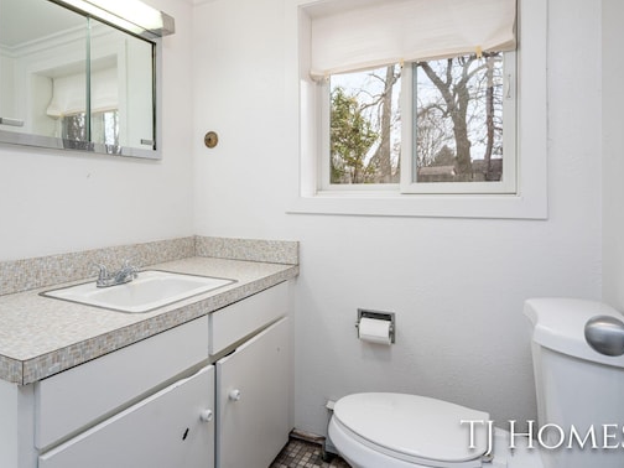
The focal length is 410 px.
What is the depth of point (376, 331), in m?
1.614
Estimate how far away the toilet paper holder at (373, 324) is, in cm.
168.2
